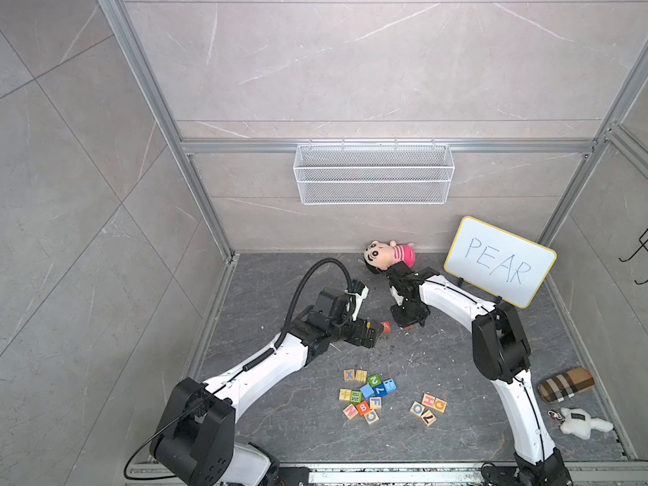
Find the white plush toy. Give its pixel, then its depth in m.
(577, 423), 0.812 m
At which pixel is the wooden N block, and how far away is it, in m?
(351, 411), 0.849 m
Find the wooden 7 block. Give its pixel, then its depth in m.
(428, 417), 0.838 m
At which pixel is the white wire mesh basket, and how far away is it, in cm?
(321, 180), 95.5 cm
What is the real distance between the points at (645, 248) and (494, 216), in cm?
44.5
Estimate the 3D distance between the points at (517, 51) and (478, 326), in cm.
66.8
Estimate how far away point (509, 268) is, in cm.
103.1
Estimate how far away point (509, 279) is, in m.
1.047
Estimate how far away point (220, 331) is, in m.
1.021
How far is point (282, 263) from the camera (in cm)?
119.3
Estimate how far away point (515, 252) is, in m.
1.002
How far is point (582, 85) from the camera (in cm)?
83.3
